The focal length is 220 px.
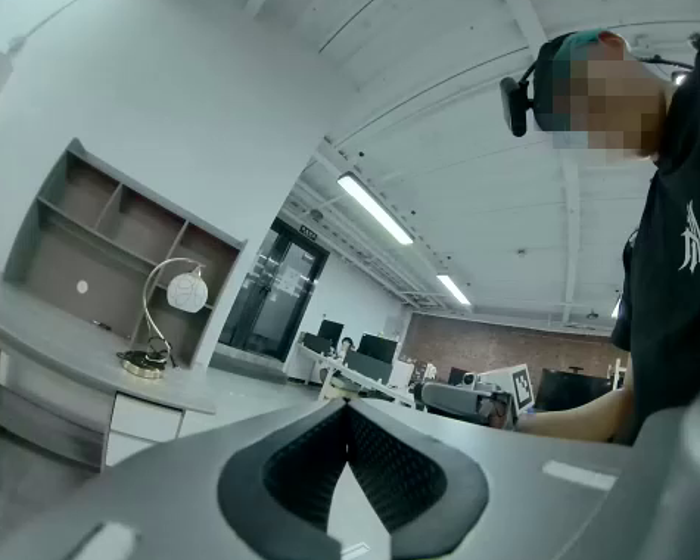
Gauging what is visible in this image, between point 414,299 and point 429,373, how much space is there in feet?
9.88

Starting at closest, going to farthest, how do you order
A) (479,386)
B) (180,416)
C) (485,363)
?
(479,386), (180,416), (485,363)

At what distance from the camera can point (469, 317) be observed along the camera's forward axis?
471.4 centimetres

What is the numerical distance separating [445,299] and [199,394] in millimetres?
5086

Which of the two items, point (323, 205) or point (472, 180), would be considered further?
point (323, 205)

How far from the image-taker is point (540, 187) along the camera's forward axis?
5.435 feet

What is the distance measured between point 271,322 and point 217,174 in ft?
11.11

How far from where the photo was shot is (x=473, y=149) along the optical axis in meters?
1.67

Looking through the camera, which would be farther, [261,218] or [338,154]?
[338,154]

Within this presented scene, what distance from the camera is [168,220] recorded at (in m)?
0.81

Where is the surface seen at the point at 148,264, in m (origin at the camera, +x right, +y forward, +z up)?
(-0.857, 0.753, 0.077)

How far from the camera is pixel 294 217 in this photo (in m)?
3.63

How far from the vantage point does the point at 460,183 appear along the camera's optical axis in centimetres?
208.2

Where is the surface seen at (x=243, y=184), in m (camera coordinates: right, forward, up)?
(-0.536, 1.027, 0.489)

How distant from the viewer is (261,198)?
1.09m

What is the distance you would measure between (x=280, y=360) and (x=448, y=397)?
14.028 ft

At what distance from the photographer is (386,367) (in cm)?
251.4

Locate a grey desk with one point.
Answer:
[40,339]
